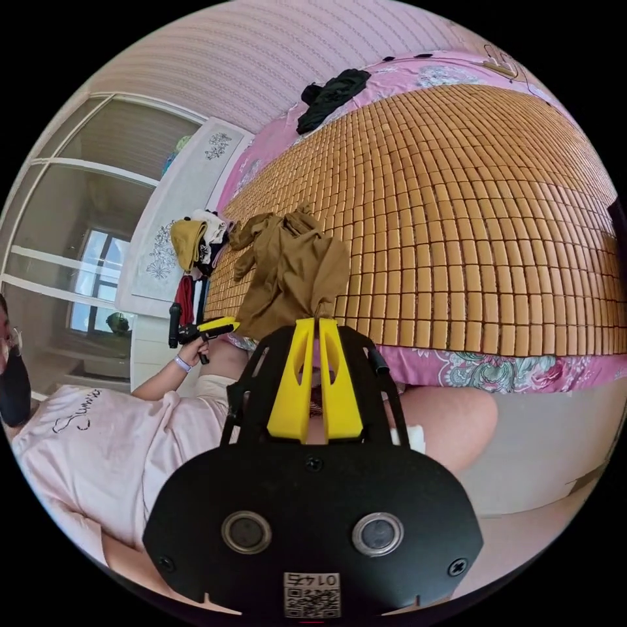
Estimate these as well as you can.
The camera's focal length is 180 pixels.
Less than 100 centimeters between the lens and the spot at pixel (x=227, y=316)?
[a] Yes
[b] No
a

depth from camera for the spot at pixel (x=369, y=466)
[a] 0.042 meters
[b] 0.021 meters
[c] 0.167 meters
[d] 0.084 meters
a

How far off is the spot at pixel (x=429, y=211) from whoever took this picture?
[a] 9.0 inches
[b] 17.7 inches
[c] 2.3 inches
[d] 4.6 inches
a

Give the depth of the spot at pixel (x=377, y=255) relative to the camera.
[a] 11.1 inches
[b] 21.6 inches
a

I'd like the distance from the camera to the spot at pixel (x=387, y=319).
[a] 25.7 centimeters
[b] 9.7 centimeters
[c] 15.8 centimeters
a

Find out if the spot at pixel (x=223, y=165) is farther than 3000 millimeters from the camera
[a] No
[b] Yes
a

